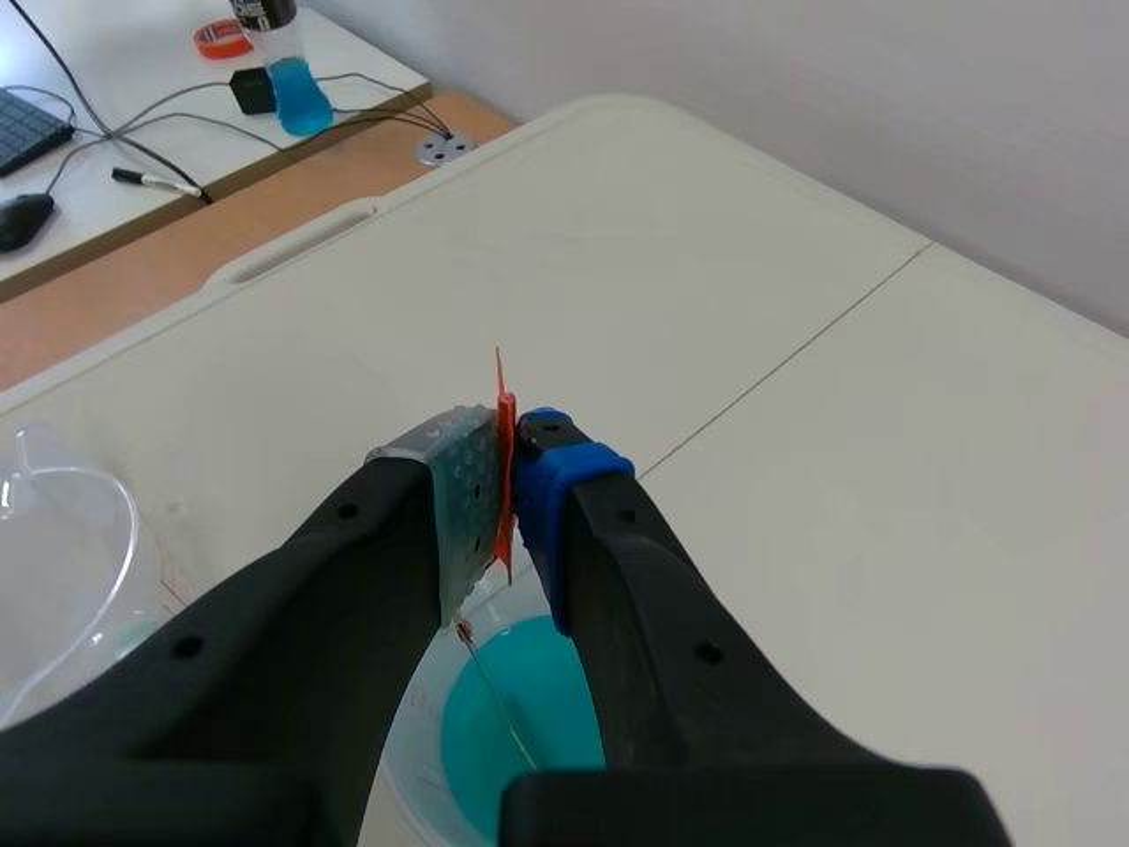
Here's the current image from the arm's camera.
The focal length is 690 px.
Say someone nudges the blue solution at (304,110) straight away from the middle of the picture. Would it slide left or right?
left
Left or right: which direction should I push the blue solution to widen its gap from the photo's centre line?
left
